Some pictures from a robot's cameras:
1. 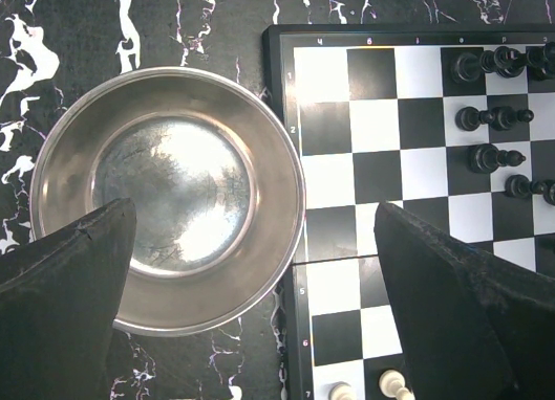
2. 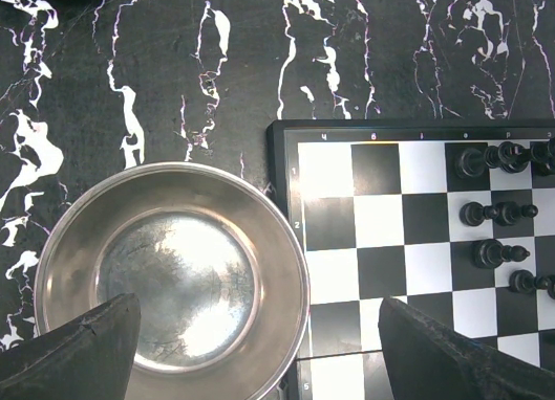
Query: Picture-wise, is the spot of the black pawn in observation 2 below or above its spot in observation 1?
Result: below
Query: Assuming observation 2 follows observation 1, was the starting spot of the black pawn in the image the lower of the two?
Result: no
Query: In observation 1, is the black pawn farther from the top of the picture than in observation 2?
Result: no
